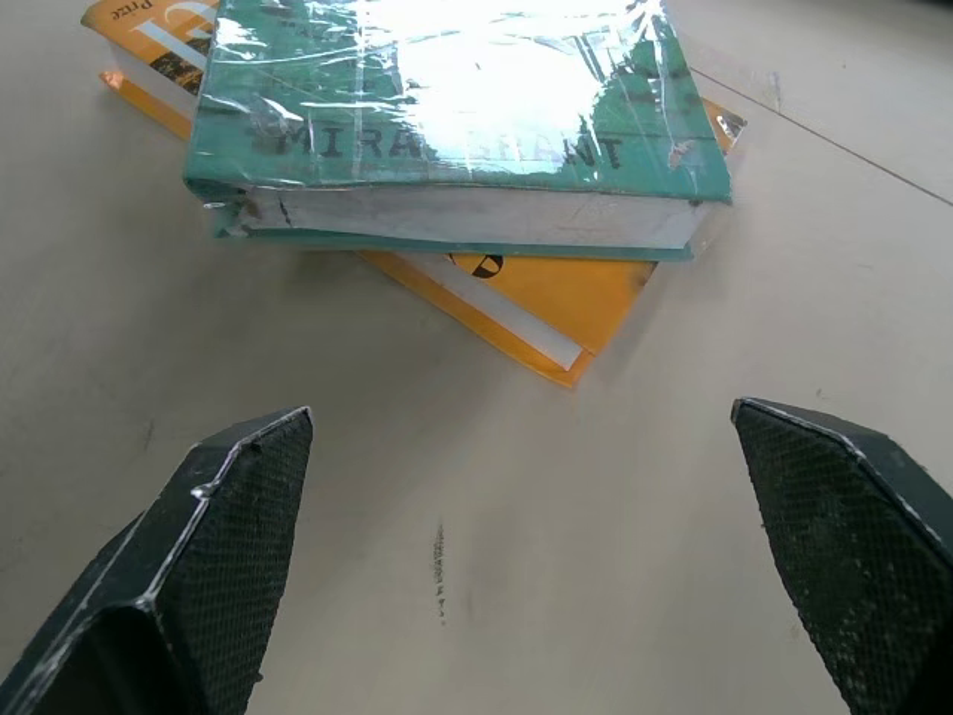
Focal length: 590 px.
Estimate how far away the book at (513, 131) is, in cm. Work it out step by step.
Real size ~ 17.3 cm
Edges: (192, 131), (714, 131)
Size in the image = 714 - 192 = 522 px
Distance = focal length * real size / size in the image = 590 * 17.3 / 522 = 19.6 cm
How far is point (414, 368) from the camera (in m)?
0.201
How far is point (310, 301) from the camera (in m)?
0.208
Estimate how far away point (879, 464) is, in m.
0.069
